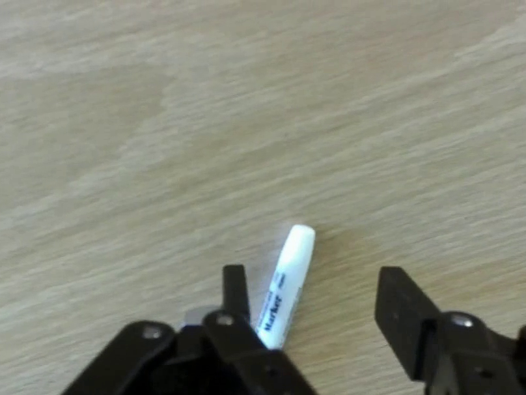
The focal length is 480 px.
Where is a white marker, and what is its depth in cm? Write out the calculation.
Location: (295, 256)
Endpoints: (270, 281), (301, 291)
Apparent size = sqrt((301 - 270)^2 + (291 - 281)^2) = 33 px
Physical size: about 1.2 cm
Depth = focal length * physical size / apparent size = 480 * 1.2 / 33 = 17.5 cm
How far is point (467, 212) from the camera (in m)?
0.193
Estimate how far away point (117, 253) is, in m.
0.178
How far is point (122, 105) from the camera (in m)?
0.163
